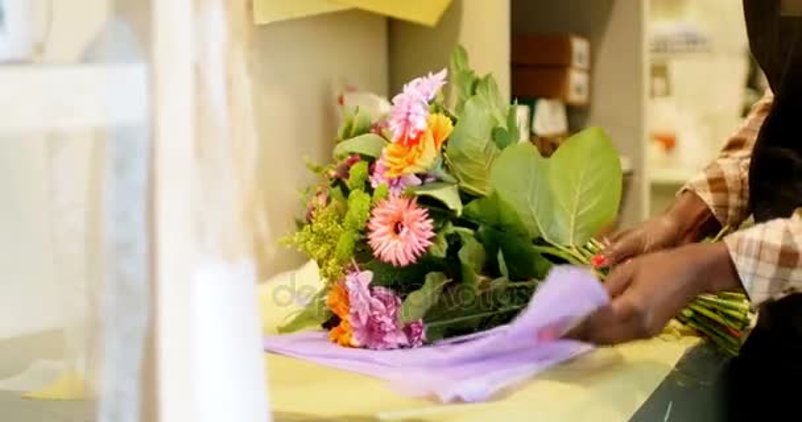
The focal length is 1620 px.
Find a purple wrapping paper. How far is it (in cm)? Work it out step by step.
Pixel: (471, 351)
Edges: (268, 351), (606, 303)
Size in the image = √((606 − 268)² + (351 − 303)²) = 341 px
True size ≈ 35.0 cm
Distance from the camera = focal length × true size / size in the image = 1620 × 35.0 / 341 = 166.3 cm
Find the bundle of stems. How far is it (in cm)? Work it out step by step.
Pixel: (703, 309)
Edges: (583, 247), (744, 330)
Size in the image = √((744 − 583)² + (330 − 247)²) = 181 px
True size ≈ 21.2 cm
Distance from the camera = focal length × true size / size in the image = 1620 × 21.2 / 181 = 189.7 cm
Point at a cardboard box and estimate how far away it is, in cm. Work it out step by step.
Pixel: (552, 50)
Edges: (512, 49), (590, 53)
Size in the image = √((590 − 512)² + (53 − 49)²) = 78 px
True size ≈ 13.4 cm
Distance from the camera = focal length × true size / size in the image = 1620 × 13.4 / 78 = 278.3 cm
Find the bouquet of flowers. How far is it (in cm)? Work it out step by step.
Pixel: (455, 218)
Edges: (301, 222), (740, 297)
Size in the image = √((740 − 301)² + (297 − 222)²) = 445 px
True size ≈ 48.7 cm
Distance from the camera = focal length × true size / size in the image = 1620 × 48.7 / 445 = 177.3 cm
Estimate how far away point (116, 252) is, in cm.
121.2
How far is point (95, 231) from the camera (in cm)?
121.7
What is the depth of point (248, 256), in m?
1.248
